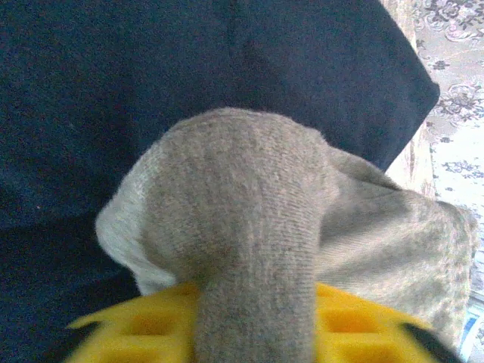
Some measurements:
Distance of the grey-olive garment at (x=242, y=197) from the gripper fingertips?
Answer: About 4.4 centimeters from the grey-olive garment at (x=242, y=197).
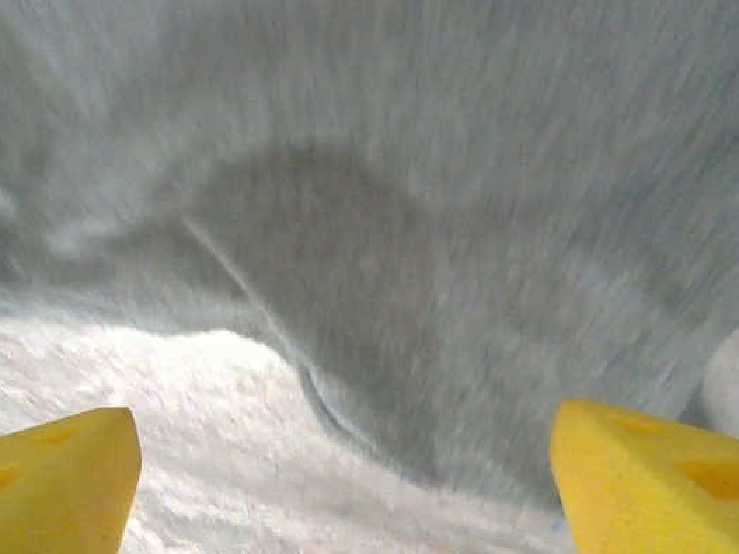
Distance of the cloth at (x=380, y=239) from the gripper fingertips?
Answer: About 7.0 centimeters from the cloth at (x=380, y=239).
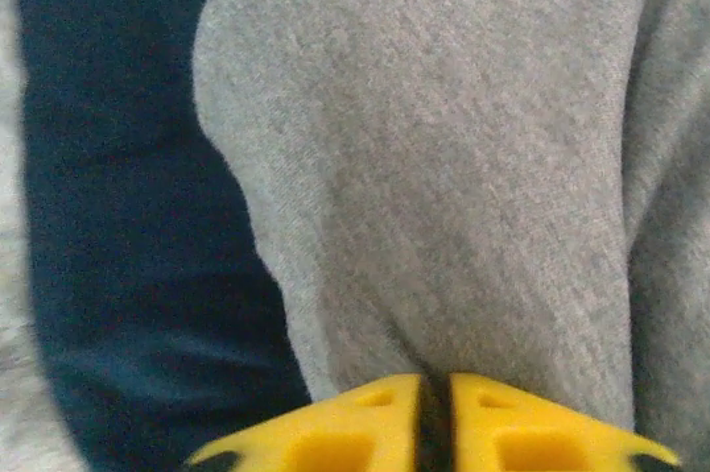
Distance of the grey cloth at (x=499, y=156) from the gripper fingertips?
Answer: About 4.6 centimeters from the grey cloth at (x=499, y=156).
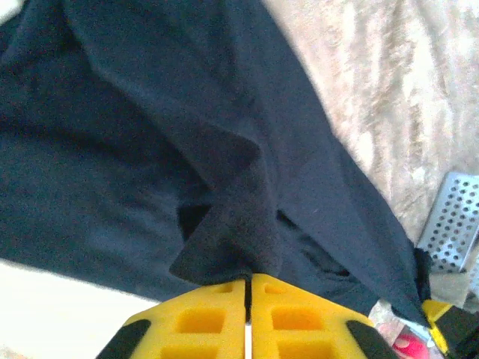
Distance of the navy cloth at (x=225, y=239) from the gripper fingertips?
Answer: About 1.8 centimeters from the navy cloth at (x=225, y=239).
